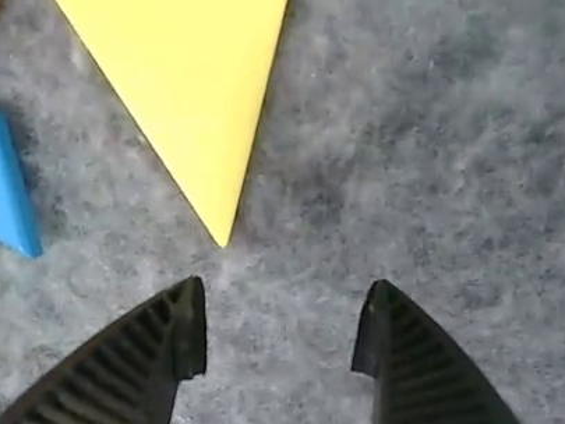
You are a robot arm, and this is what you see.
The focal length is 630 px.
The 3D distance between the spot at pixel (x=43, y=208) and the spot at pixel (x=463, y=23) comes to 10.9 cm.
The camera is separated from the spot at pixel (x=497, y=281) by 16.3 cm.
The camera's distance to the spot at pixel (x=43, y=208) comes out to 15.4 cm.
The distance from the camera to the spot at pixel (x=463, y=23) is 14.7 cm.
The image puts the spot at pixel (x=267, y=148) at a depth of 15.3 cm.
